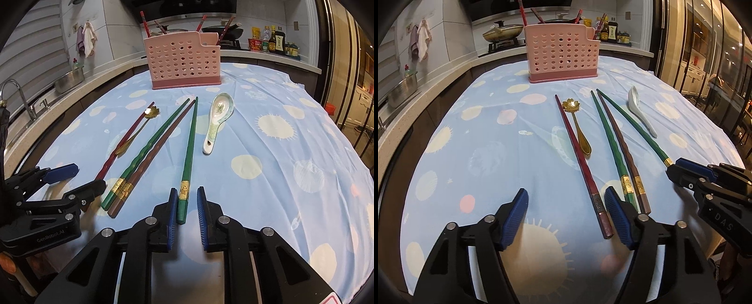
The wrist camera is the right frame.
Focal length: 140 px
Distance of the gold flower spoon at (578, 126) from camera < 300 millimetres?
yes

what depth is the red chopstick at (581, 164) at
5.6 inches

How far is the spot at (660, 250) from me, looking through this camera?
3.1 inches

